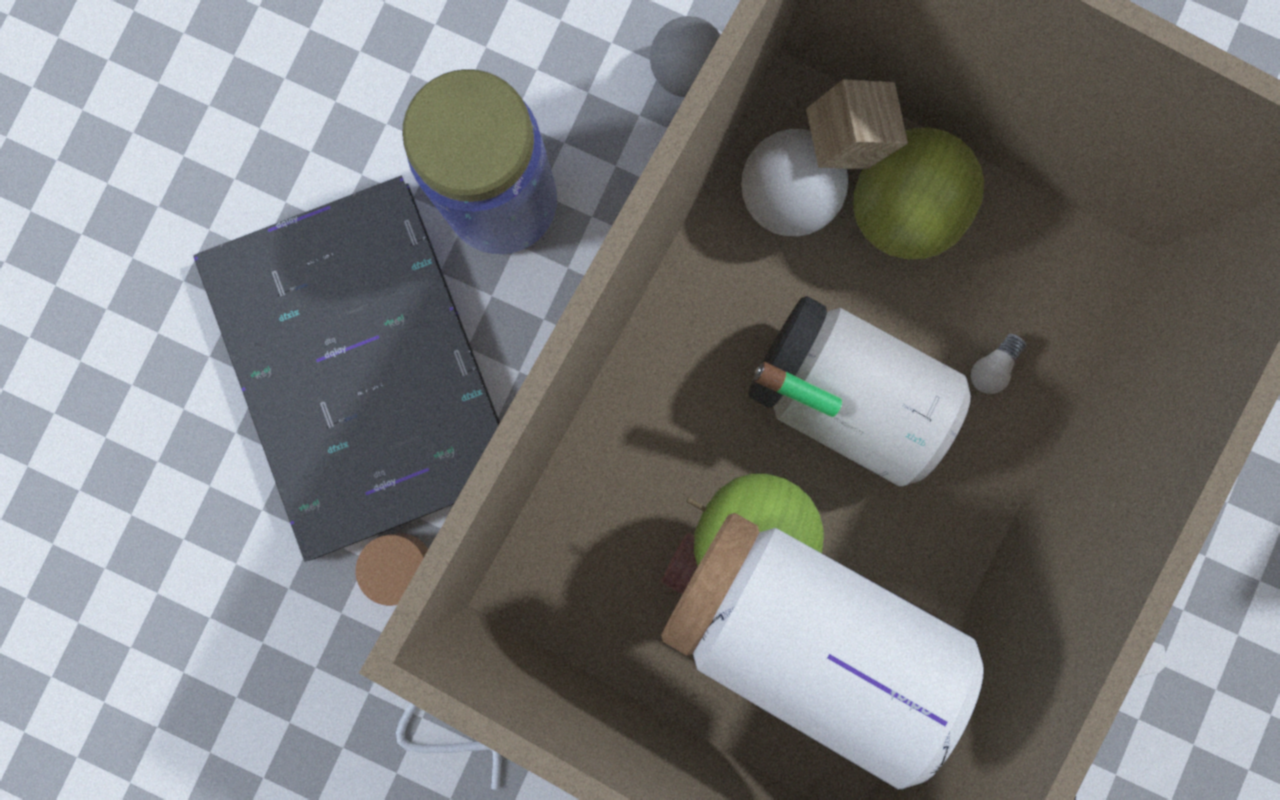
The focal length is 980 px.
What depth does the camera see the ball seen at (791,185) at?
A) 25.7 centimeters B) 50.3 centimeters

B)

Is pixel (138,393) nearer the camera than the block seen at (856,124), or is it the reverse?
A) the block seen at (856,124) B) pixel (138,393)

A)

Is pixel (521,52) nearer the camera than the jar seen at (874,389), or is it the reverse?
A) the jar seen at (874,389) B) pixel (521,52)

A)

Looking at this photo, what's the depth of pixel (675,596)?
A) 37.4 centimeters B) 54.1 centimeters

B)

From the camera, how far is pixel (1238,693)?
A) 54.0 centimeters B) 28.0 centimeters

A)

